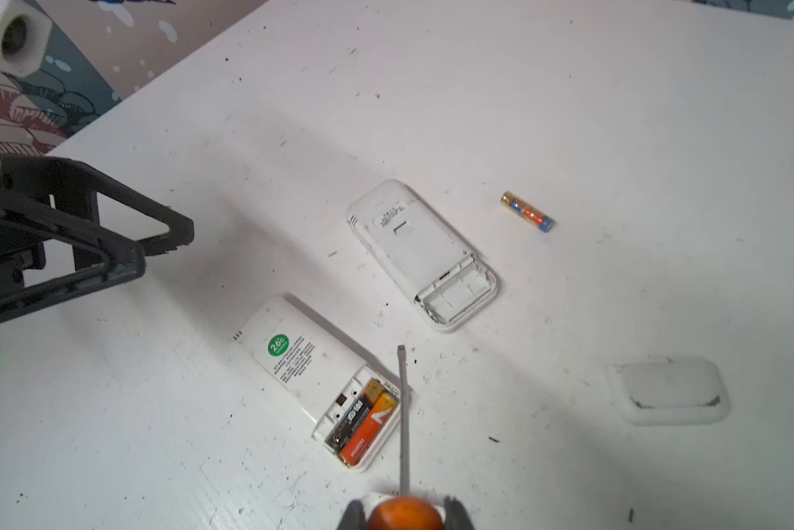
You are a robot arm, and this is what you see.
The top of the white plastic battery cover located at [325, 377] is 0.7 in above the table.
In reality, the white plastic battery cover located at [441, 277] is 2.1 in wide.
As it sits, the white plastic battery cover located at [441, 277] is 0.7 in tall.
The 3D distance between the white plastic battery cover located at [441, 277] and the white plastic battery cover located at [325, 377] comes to 3.9 in.
